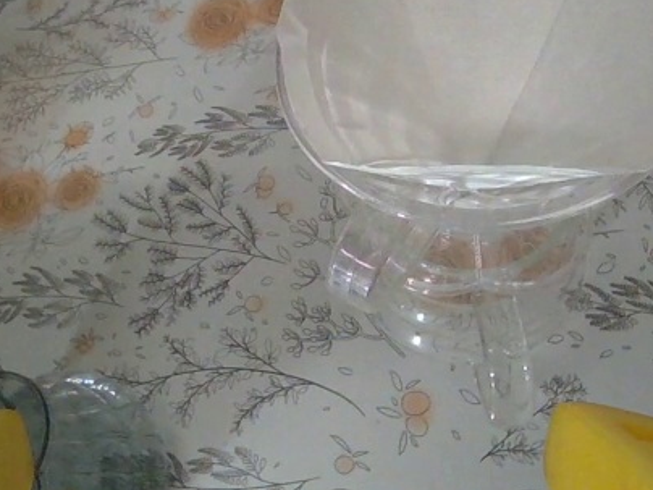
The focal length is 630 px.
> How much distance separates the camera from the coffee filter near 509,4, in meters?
About 0.184m from the camera.
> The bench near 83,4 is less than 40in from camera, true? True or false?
True
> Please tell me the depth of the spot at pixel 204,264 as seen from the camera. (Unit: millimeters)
I'd estimate 343mm.
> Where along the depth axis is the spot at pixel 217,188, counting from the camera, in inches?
Close to 14.1in.
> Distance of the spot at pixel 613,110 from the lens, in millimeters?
It's 167mm away.
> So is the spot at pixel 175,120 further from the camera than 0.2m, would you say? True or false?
True
